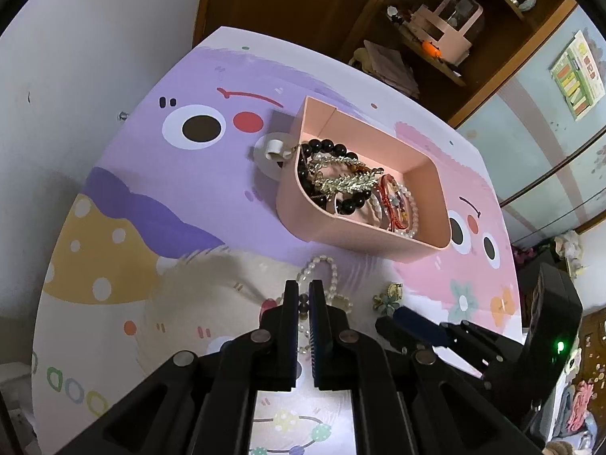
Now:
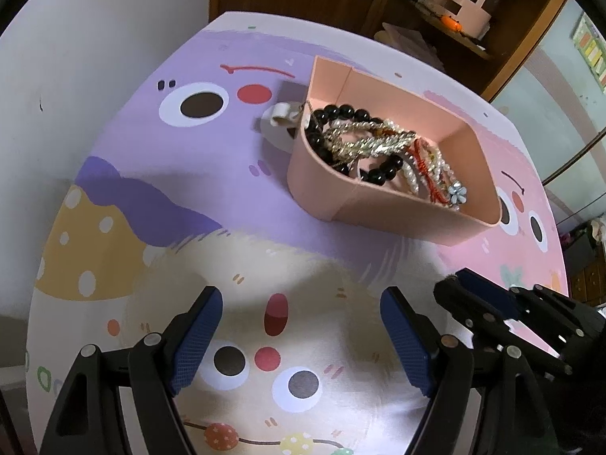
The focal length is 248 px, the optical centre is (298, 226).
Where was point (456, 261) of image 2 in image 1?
[411, 276]
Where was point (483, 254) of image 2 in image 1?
[436, 270]
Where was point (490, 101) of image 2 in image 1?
[459, 126]
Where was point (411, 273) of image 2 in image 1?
[372, 284]
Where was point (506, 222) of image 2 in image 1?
[459, 242]
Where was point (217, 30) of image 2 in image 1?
[213, 47]
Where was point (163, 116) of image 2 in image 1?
[166, 135]
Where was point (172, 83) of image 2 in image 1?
[173, 102]
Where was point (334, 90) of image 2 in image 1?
[318, 126]
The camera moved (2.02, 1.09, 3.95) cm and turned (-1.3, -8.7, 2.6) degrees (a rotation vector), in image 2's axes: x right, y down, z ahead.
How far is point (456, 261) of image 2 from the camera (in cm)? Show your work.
In image 1: (411, 276)
Lens distortion: too large to triangulate
Depth by eye ≈ 17.9 cm
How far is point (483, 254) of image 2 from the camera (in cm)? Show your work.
In image 1: (436, 270)
Lens distortion: too large to triangulate
Depth by eye ≈ 19.0 cm
